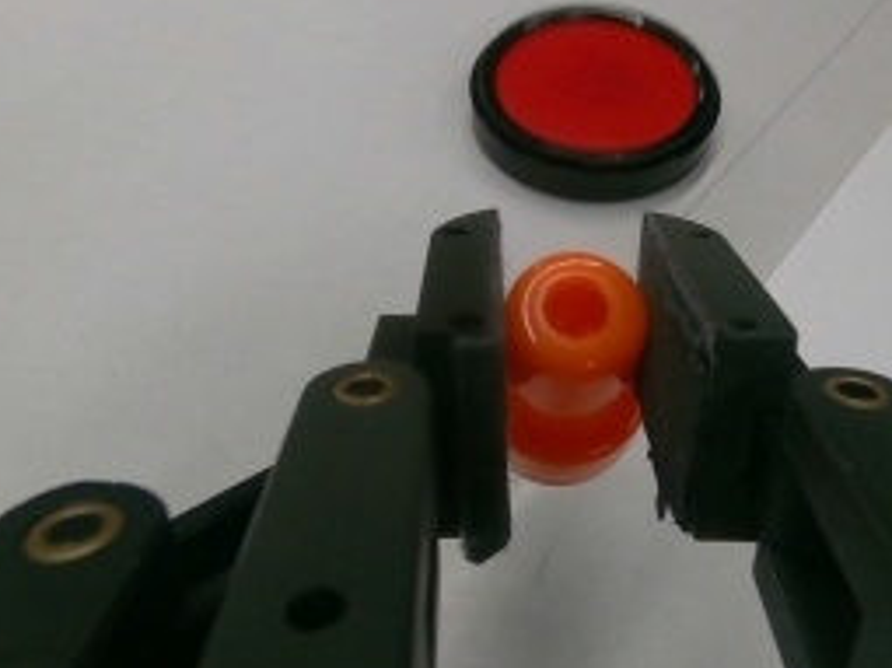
With the camera as the reference point, is the black-rimmed red disc closer or farther than the orange knob?
farther

From this view, does the black-rimmed red disc appear narrower than 14 cm? (yes/no)
yes

The black-rimmed red disc is the goal: which vertical direction on screen gets the orange knob there?
up

